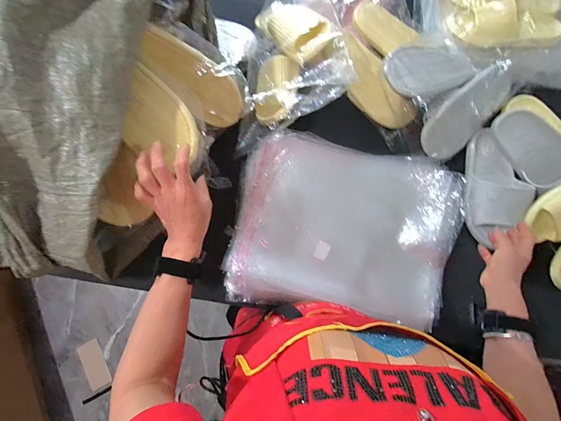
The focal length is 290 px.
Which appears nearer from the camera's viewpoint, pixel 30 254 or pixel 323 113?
pixel 30 254

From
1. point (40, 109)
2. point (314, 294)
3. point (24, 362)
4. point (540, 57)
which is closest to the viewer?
point (40, 109)

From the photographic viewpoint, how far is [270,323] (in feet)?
1.649

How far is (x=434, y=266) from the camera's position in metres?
0.561

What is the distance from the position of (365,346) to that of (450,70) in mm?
619

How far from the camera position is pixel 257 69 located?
1.988 feet

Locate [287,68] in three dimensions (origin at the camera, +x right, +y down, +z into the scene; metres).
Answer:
(0.014, -0.304, 0.617)

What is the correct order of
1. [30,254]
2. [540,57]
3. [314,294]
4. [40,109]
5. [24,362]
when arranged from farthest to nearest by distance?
1. [24,362]
2. [540,57]
3. [314,294]
4. [30,254]
5. [40,109]

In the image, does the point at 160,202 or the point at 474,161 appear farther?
the point at 474,161

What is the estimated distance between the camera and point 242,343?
48.9cm

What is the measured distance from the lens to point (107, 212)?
0.443 metres

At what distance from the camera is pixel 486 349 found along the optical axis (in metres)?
0.432

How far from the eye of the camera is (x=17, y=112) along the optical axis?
33.2cm

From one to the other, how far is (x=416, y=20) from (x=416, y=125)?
0.311m

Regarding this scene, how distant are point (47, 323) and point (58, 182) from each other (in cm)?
131.6

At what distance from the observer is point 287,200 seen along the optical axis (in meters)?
0.599

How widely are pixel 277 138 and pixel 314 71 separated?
0.143m

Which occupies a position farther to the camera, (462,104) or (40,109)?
(462,104)

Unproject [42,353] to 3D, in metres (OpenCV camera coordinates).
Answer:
(-1.035, 0.622, 1.259)

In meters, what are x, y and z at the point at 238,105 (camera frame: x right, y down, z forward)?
(-0.083, -0.207, 0.568)

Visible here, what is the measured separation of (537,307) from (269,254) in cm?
60.1

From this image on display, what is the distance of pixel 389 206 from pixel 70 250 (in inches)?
21.59

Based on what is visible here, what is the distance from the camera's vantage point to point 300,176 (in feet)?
1.974
